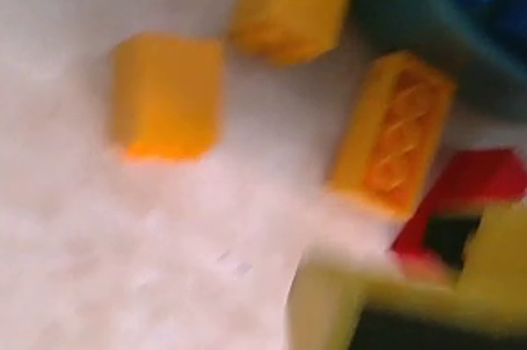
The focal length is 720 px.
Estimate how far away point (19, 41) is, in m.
0.260
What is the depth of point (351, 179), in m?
0.295
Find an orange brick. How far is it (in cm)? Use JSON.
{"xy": [168, 75], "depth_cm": 24.8}
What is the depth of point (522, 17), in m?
0.323
